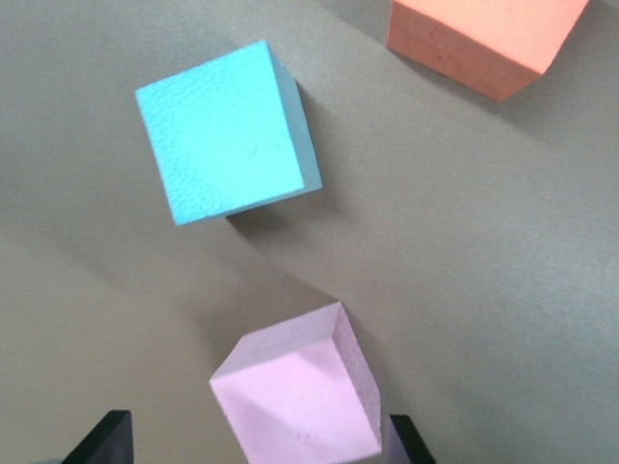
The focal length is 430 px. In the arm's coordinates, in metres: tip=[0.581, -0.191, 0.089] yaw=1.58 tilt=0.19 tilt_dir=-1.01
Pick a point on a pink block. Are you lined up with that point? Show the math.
Pink block: pixel (295, 388)
Where the gripper would land: (277, 395)
Gap right in the image ≈ 0.008 m
Gap up in the image ≈ 0.004 m
Image right, in the arm's axes = (cos(yaw), sin(yaw)) = (cos(1.58), sin(1.58)) = (-0.009, 1.000)
Image up, in the arm's axes = (-sin(yaw), cos(yaw)) = (-1.000, -0.009)
Move = gap right · image right + gap up · image up = 0.008 · (-0.009, 1.000) + 0.004 · (-1.000, -0.009) = (-0.004, 0.008) m
Target = tip + move = (0.581, -0.191) + (-0.004, 0.008) = (0.577, -0.183) m
Length of the move = √((-0.004)² + 0.008²) = 0.009 m
Lined up (within 0.02 m)? 0.009 < 0.02, so yes
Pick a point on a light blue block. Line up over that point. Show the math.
Light blue block: pixel (225, 122)
Where the gripper would land: (277, 395)
Gap right in the image ≈ -0.018 m
Gap up in the image ≈ 0.119 m
Image right, in the arm's axes = (cos(yaw), sin(yaw)) = (cos(1.58), sin(1.58)) = (-0.009, 1.000)
Image up, in the arm's axes = (-sin(yaw), cos(yaw)) = (-1.000, -0.009)
Move = gap right · image right + gap up · image up = -0.018 · (-0.009, 1.000) + 0.119 · (-1.000, -0.009) = (-0.119, -0.019) m
Target = tip + move = (0.581, -0.191) + (-0.119, -0.019) = (0.462, -0.210) m
Length of the move = √((-0.119)² + (-0.019)²) = 0.121 m
Already lined up (within 0.02 m)? 0.121 ≥ 0.02, so no
